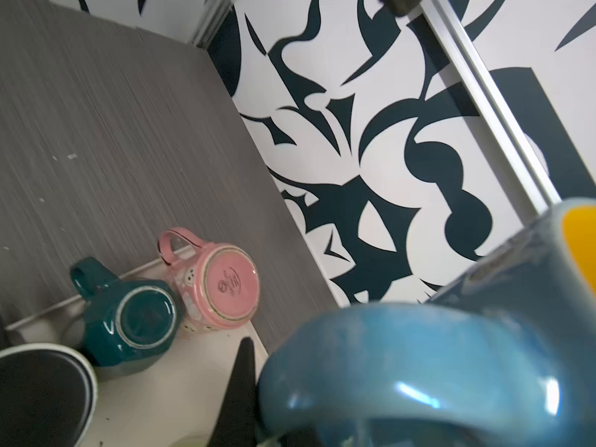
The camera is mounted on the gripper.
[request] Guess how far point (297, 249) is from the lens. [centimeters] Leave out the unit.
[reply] 57.5
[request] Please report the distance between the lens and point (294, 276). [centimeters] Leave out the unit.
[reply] 53.0
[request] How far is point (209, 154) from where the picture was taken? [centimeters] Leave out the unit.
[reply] 48.0
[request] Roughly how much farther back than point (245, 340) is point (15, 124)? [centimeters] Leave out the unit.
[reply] 19.0
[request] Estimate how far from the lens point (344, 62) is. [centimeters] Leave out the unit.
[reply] 50.9
